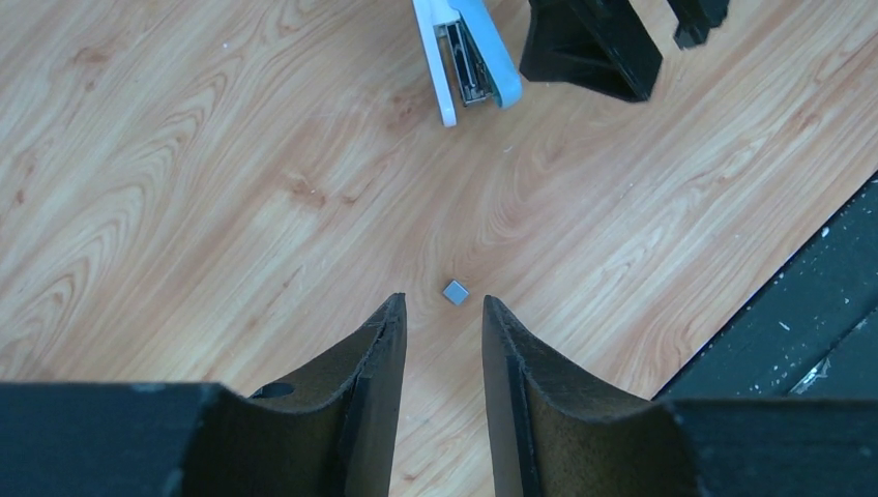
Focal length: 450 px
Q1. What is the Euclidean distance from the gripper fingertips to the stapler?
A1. 21.2 centimeters

